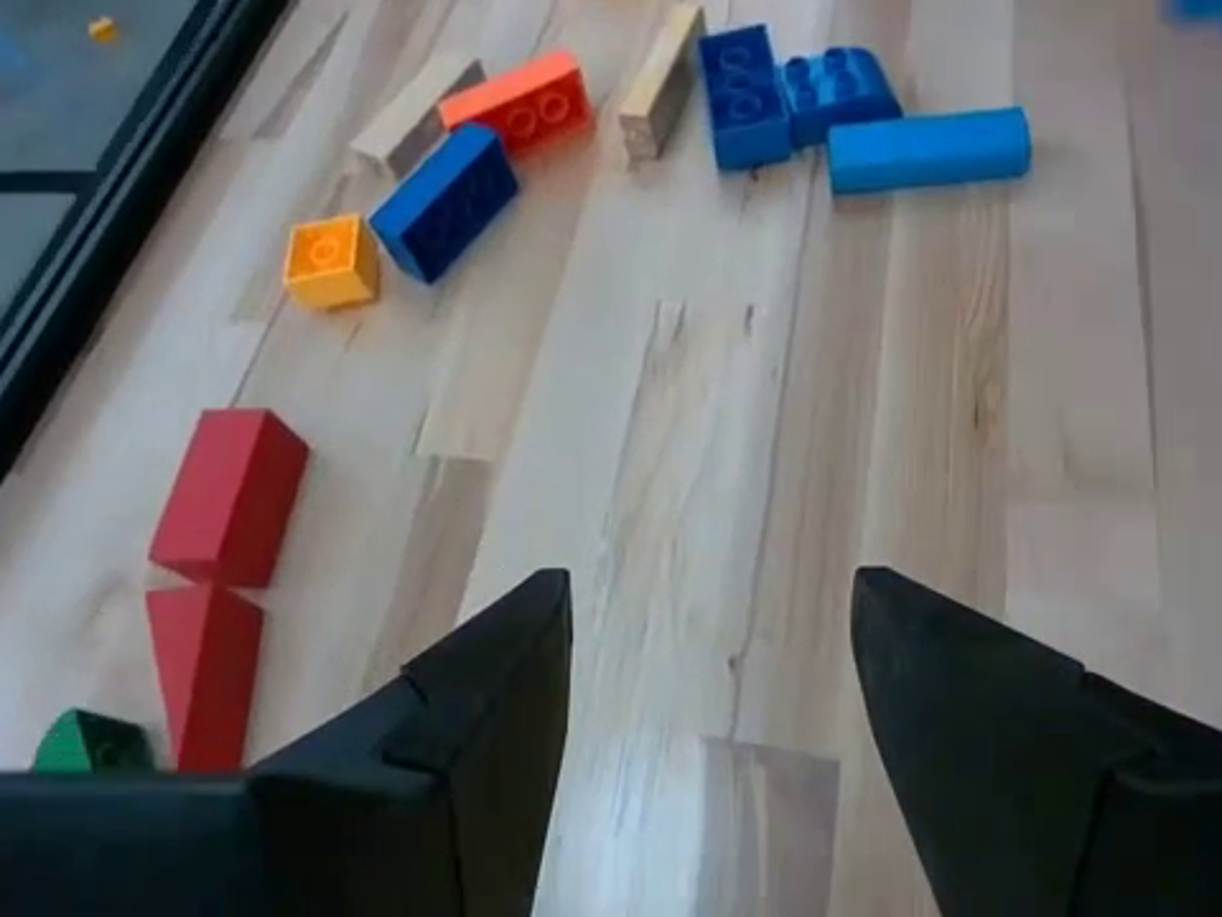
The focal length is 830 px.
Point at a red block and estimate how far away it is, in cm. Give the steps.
Position in the image: (222, 531)
Opposite edges: (206, 578), (257, 410)
Size in the image = √((257 - 206)² + (578 - 410)²) = 176 px
True size ≈ 6.3 cm
Distance = focal length × true size / size in the image = 830 × 6.3 / 176 = 29.7 cm
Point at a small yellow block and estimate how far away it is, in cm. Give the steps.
Position in the image: (329, 276)
Opposite edges: (287, 270), (375, 255)
Size in the image = √((375 - 287)² + (270 - 255)²) = 89 px
True size ≈ 3.8 cm
Distance = focal length × true size / size in the image = 830 × 3.8 / 89 = 35.4 cm
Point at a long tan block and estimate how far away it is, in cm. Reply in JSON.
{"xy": [403, 131], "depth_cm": 38.9}
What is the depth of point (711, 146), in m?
0.367
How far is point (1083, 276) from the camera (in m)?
0.300
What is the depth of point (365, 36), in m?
0.459
